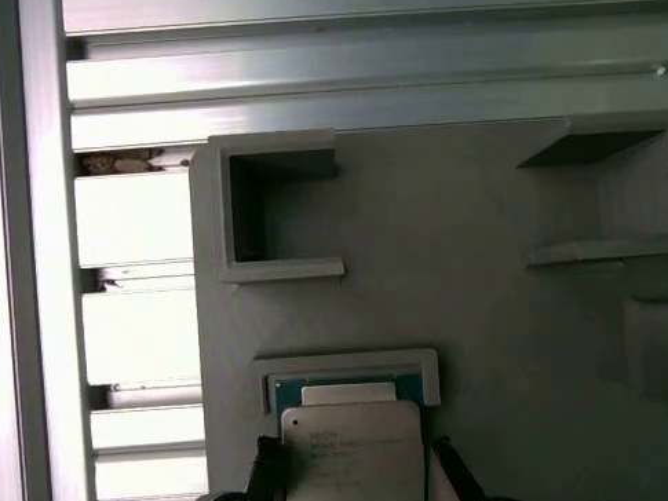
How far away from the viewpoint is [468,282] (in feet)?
0.588

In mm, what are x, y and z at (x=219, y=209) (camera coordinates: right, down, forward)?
(-29, -10, 140)

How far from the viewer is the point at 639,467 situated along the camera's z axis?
0.177 m

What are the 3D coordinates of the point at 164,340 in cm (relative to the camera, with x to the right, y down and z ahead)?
(-5.8, 3.1, 18.3)

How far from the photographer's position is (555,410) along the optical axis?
0.177 metres

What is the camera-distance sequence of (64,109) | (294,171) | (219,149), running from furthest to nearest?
(64,109), (294,171), (219,149)

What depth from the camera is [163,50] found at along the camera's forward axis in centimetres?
19.1

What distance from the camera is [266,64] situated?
0.619ft

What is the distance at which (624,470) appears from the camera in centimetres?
17.7

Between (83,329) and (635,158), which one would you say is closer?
(635,158)

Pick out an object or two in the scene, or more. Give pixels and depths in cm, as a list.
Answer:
- cpu (353, 472): 16.0 cm
- grey holder block (628, 200): 16.5 cm

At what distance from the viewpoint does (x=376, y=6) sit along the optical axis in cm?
19.0

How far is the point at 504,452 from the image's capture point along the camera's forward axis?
17.6cm

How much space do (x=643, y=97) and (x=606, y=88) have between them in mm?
13

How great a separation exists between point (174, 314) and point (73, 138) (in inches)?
2.74

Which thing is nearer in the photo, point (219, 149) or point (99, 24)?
point (219, 149)

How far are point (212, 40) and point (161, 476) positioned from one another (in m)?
0.151

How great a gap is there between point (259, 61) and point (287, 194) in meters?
0.048
